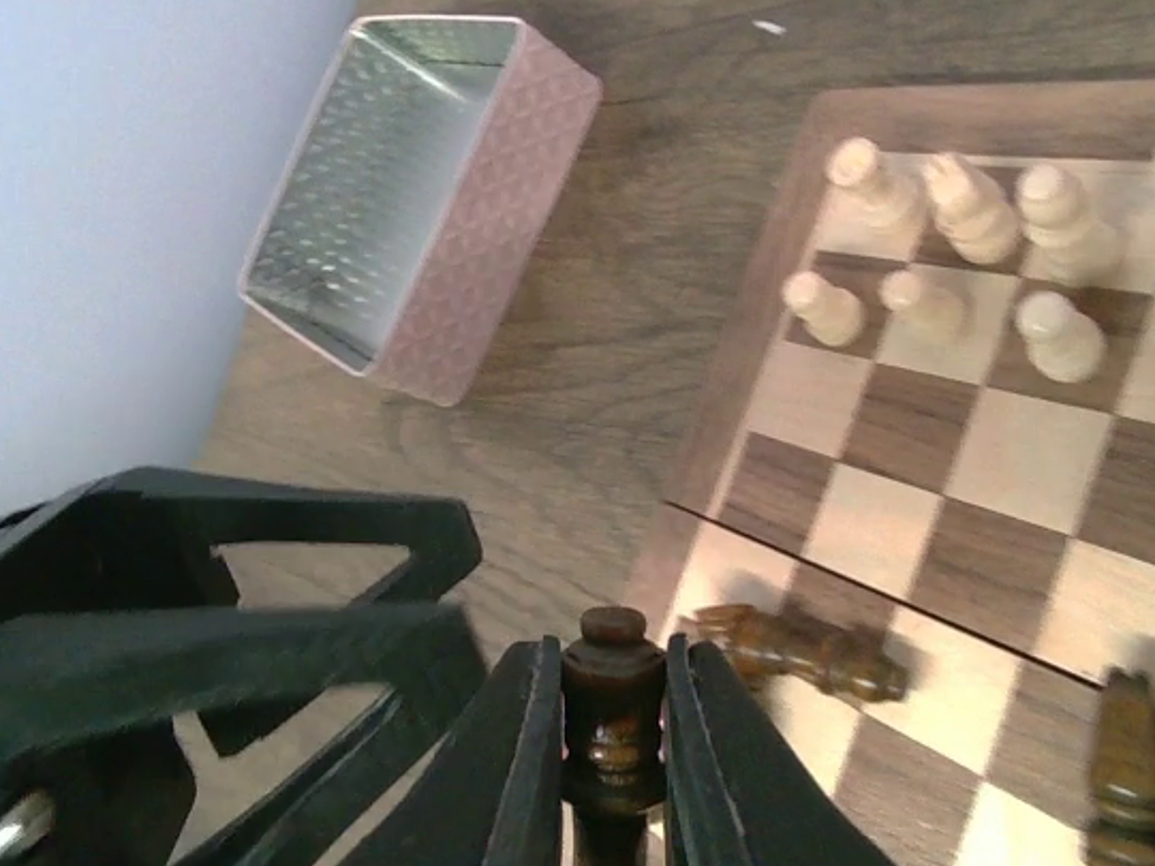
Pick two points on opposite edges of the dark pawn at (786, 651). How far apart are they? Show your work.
Real size ≈ 5.6 cm
Endpoints: (697, 631), (906, 678)
Size in the image = √((906 − 697)² + (678 − 631)²) = 214 px
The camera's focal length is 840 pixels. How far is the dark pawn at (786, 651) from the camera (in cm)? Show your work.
Depth = focal length × real size ÷ size in the image = 840 × 5.6 ÷ 214 = 22.0 cm
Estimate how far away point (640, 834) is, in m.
0.088
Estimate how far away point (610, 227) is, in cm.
35.7
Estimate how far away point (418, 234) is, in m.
0.463
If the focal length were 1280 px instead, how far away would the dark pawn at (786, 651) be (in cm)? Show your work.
Depth = focal length × real size ÷ size in the image = 1280 × 5.6 ÷ 214 = 33.5 cm
